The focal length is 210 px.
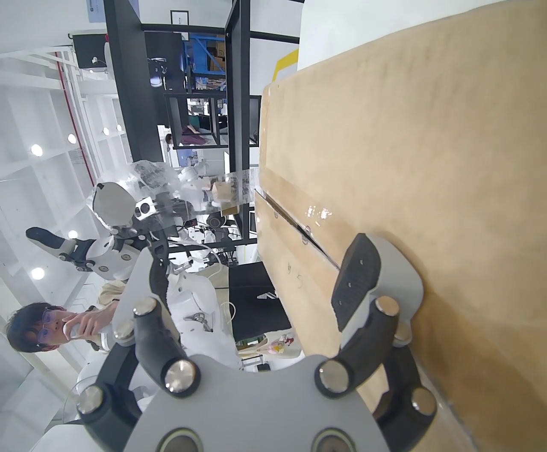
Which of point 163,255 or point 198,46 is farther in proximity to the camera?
point 198,46

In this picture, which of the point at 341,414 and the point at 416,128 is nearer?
the point at 341,414

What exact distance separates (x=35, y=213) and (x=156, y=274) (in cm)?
470.0

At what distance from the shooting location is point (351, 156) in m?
0.120

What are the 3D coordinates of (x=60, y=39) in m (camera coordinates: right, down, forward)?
(-2.848, -2.570, 2.491)

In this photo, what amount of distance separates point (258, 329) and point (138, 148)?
73.5 cm

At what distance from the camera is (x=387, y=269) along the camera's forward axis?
0.079 metres

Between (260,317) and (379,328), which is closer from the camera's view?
(379,328)

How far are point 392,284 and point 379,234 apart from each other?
0.116 ft

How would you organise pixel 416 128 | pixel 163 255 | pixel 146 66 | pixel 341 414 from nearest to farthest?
pixel 341 414, pixel 416 128, pixel 163 255, pixel 146 66

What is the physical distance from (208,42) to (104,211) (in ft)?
10.711

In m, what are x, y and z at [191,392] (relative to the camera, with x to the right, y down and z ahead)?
(-0.021, 0.047, 0.057)

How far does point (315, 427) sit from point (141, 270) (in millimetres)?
87

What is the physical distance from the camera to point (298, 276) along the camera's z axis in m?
0.199

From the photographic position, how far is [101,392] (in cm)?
6.0

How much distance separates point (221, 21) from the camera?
8.591ft

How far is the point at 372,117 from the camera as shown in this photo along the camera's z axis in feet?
0.351

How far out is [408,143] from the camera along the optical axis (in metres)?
0.091

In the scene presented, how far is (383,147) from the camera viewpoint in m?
0.104

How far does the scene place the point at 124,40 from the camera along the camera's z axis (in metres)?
0.526

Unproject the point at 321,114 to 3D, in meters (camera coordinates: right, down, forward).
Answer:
(0.039, -0.078, 0.145)

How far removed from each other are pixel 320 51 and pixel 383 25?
0.549ft

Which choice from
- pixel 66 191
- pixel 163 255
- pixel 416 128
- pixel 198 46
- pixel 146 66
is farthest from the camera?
pixel 66 191
